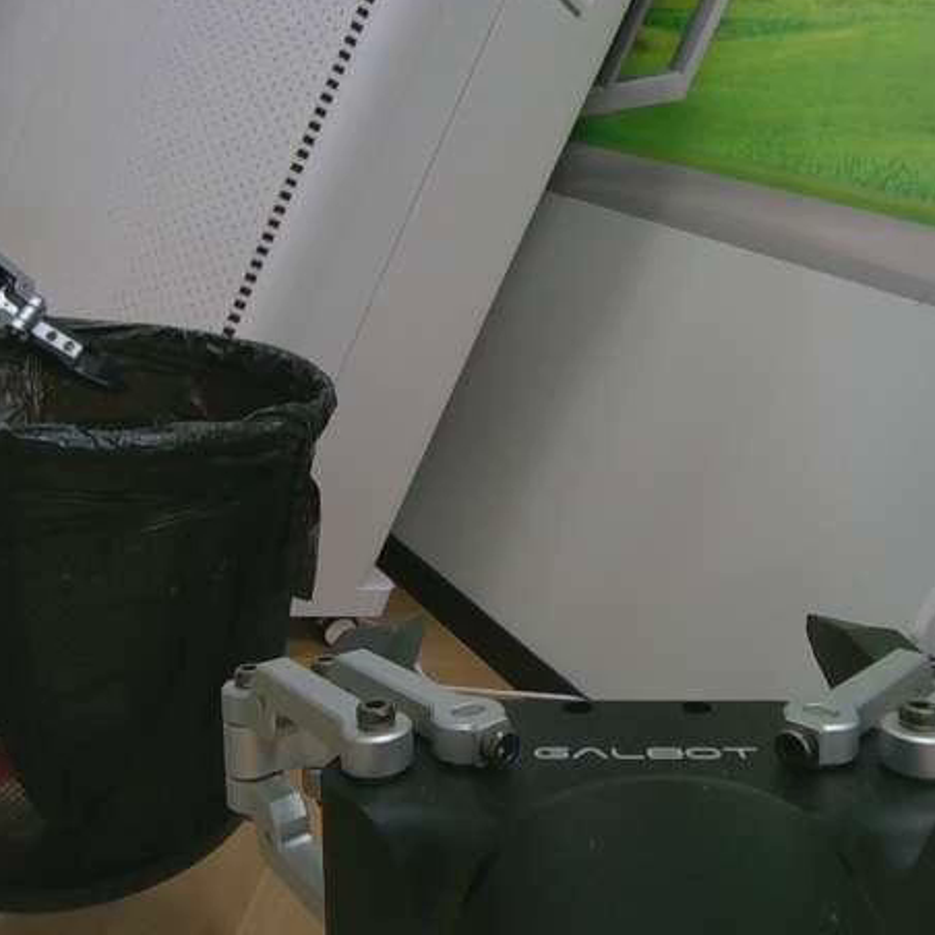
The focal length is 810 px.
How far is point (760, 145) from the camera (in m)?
1.085
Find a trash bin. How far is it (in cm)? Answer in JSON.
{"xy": [112, 584], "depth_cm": 34.2}
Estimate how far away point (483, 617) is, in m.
1.219
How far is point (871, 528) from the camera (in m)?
0.910
